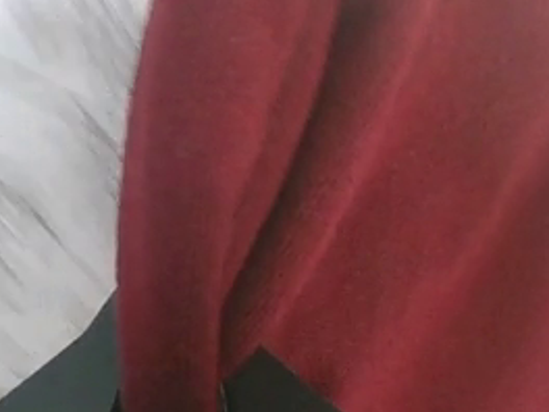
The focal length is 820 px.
[INFO] pixel (17,150) range from camera: 0.160 m
[INFO] pixel (525,304) range from camera: 0.198 m
[INFO] pixel (410,57) range from camera: 0.158 m
[INFO] pixel (450,44) range from camera: 0.168 m
[INFO] pixel (371,57) range from camera: 0.150 m
[INFO] pixel (373,238) range from camera: 0.170 m
[INFO] pixel (9,204) z distance from camera: 0.163 m
[INFO] Euclidean pixel (371,57)–pixel (410,57): 0.011 m
